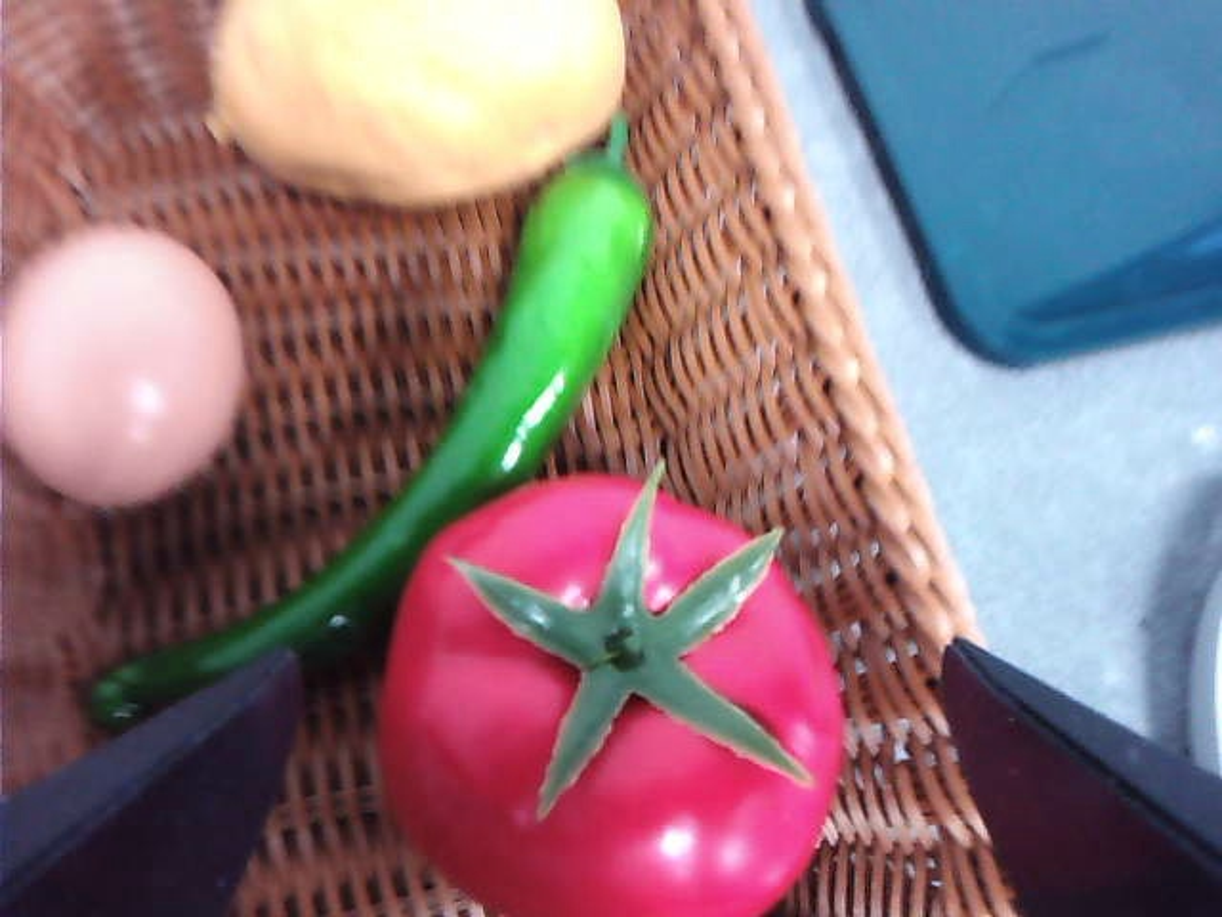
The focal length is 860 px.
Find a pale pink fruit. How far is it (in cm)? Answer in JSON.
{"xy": [117, 365], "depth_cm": 16.5}
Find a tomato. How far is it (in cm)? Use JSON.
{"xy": [613, 698], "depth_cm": 12.9}
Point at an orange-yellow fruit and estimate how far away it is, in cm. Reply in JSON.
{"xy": [415, 86], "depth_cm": 18.1}
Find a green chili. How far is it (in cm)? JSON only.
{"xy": [516, 381], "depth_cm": 18.7}
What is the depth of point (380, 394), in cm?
21.4
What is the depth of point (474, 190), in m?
0.208
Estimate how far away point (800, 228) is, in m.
0.188
